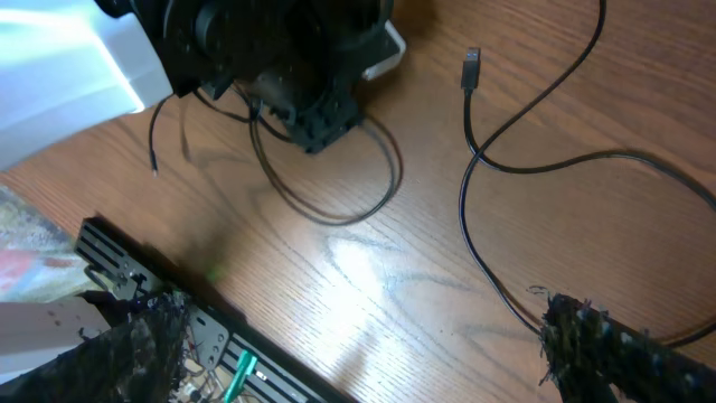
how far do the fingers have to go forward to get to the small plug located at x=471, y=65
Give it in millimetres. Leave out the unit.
320
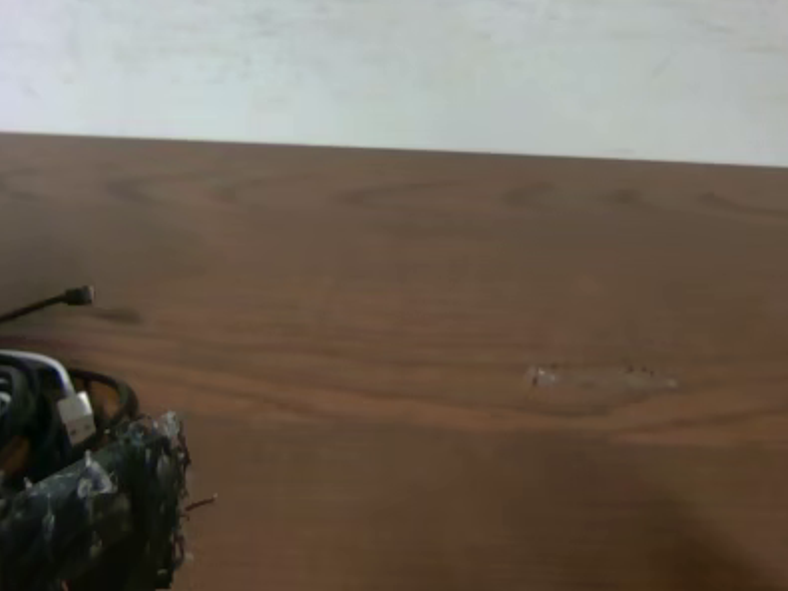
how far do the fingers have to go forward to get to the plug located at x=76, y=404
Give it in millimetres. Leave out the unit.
177
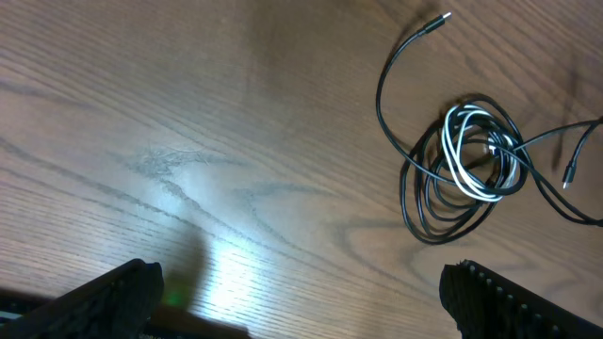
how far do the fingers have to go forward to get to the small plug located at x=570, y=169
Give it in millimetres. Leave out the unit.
264
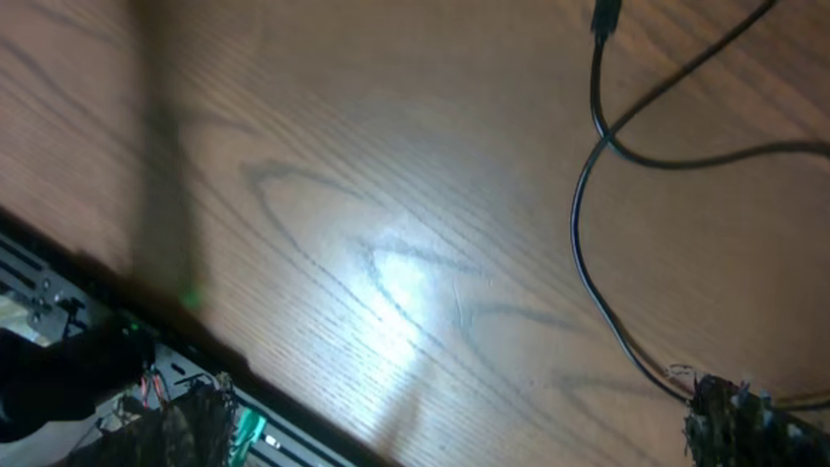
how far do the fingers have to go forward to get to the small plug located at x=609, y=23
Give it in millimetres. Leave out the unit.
272
